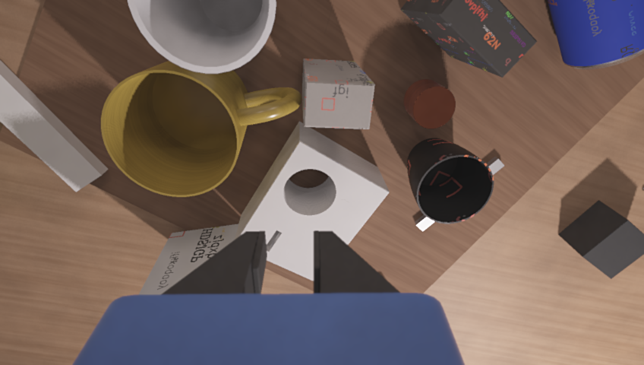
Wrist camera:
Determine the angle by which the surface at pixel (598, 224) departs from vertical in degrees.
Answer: 0
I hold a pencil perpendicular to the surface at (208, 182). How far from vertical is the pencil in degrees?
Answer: 89
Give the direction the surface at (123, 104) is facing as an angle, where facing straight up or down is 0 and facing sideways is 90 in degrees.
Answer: 88
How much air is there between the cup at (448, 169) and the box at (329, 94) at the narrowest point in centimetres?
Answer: 5.9
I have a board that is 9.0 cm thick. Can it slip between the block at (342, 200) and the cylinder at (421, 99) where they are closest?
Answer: No
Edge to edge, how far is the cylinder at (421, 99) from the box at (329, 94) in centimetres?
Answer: 4.0
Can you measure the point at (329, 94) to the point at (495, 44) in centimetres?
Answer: 8.8
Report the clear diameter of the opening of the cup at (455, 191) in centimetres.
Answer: 5.2
